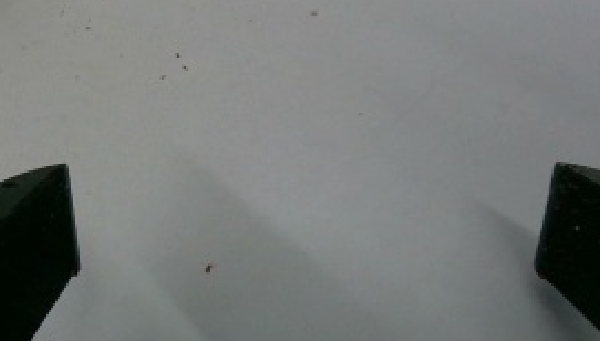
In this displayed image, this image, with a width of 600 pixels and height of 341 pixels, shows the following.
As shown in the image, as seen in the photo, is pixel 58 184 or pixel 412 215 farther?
pixel 412 215

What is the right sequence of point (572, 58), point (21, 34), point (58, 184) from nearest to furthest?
point (58, 184)
point (572, 58)
point (21, 34)

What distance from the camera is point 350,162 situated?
0.12 meters

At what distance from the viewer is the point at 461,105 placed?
0.415ft

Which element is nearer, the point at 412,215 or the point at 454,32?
the point at 412,215

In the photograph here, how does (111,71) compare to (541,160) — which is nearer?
(541,160)

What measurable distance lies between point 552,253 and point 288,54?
0.09 m

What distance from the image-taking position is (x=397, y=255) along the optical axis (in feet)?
0.36

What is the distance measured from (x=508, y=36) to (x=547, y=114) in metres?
0.03

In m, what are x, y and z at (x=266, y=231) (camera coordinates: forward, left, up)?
(0.116, 0.008, -0.014)

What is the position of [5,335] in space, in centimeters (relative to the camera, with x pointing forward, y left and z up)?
(6.6, 4.2, -2.3)

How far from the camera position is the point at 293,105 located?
13.2cm

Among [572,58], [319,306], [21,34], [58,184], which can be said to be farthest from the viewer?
[21,34]

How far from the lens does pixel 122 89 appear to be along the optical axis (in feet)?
0.47

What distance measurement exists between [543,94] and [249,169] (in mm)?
77

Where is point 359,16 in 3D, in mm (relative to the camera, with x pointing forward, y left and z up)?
(145, -18, 46)

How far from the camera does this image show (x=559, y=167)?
0.08 metres

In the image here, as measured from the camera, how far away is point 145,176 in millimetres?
127

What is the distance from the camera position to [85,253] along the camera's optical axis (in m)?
0.12

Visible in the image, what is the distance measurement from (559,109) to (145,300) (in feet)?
0.36

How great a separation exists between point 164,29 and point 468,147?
9.9 cm

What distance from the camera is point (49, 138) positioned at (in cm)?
13.6
